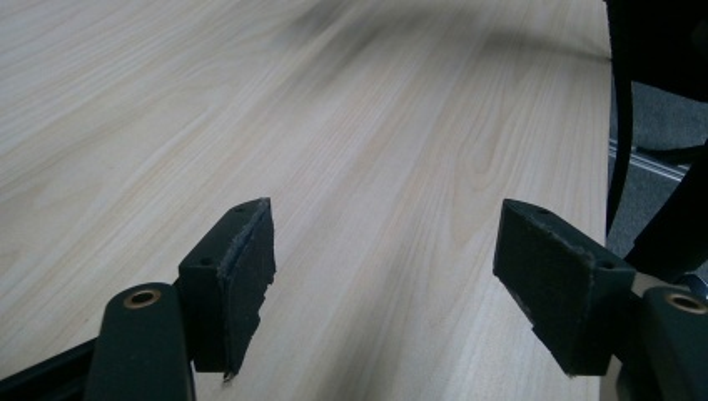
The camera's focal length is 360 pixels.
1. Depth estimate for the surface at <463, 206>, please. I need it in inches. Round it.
roughly 7 in
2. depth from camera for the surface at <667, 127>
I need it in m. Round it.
roughly 1.27 m
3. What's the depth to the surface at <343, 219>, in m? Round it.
roughly 0.18 m
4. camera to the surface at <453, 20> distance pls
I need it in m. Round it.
roughly 0.31 m
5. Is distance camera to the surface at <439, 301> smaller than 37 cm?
yes
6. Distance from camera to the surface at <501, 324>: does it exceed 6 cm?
yes
